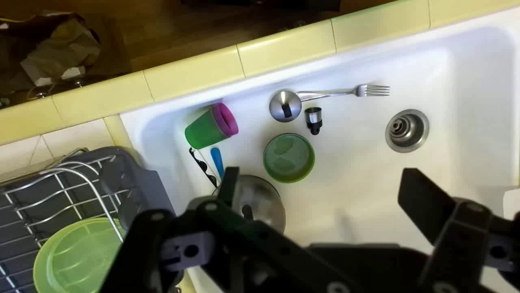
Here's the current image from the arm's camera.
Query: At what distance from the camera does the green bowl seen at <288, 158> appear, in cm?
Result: About 69.3cm.
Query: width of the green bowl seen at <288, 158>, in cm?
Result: Close to 12.0cm.
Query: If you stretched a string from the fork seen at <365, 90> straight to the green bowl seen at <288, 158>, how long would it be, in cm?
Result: Close to 23.0cm.
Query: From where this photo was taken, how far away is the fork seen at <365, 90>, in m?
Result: The camera is 0.666m from the fork seen at <365, 90>.
